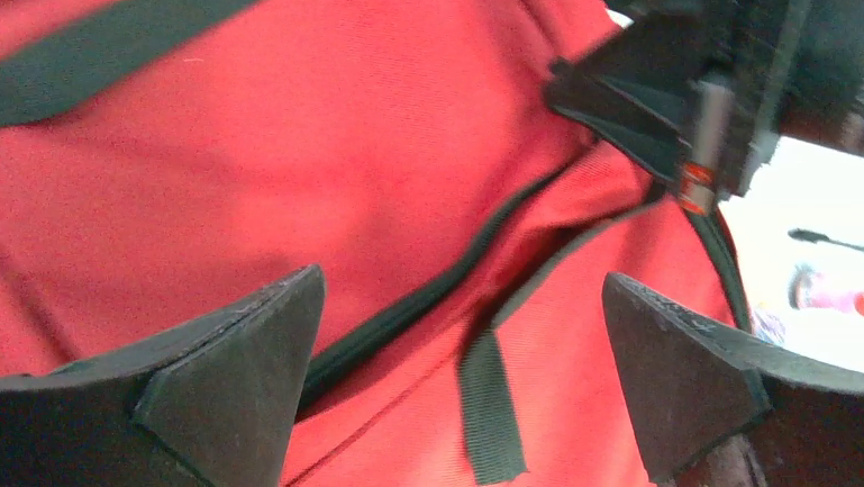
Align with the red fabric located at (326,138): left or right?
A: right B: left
B

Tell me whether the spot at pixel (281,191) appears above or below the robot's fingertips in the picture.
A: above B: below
A

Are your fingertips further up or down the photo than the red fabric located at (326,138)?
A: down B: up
A

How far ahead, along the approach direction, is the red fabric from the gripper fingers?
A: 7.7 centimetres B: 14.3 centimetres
A

